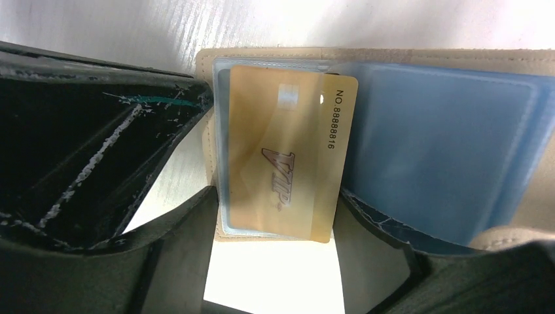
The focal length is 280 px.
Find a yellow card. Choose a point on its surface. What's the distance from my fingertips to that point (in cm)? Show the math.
Where the fingertips would meet: pixel (273, 189), depth ≈ 15.0 cm
Yellow card: pixel (292, 106), depth ≈ 12.3 cm
Ahead = object depth - fingertip depth = 12.3 - 15.0 = -2.7 cm
Right of the fingertips ≈ 0.9 cm
Down from the fingertips ≈ -3.9 cm
Total distance = √(ahead² + right² + down²) = √((-2.7)² + 0.9² + (-3.9)²) = 4.8 cm
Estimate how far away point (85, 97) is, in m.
0.080
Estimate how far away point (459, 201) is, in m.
0.150
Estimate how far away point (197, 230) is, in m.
0.108
